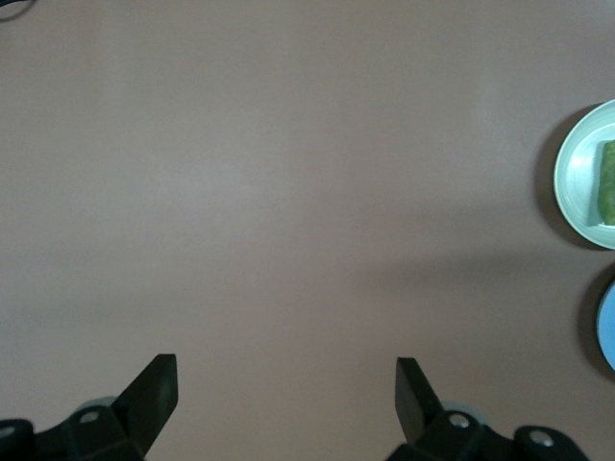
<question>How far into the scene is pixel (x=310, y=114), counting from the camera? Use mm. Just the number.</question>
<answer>507</answer>
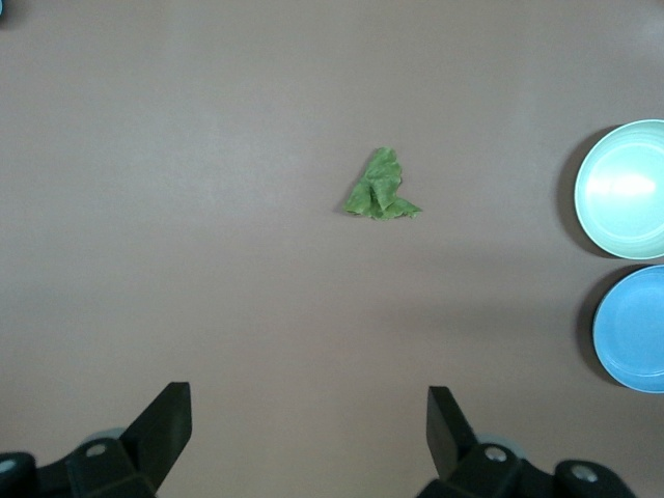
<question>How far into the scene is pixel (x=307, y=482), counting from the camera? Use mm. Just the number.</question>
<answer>651</answer>
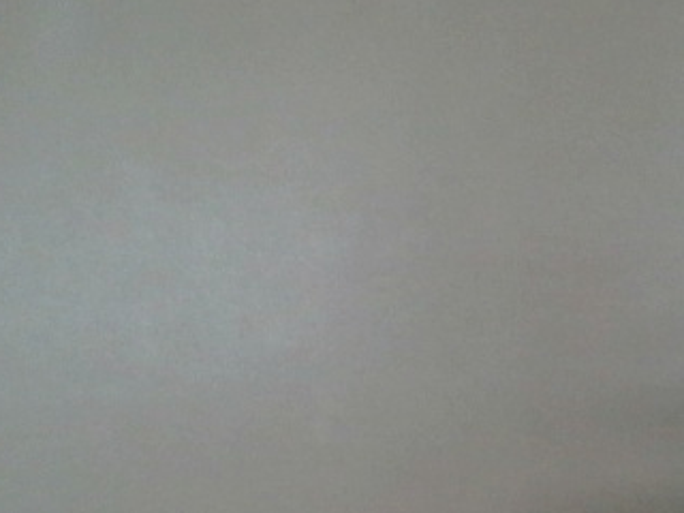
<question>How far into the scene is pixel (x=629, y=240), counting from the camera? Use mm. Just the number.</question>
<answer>555</answer>
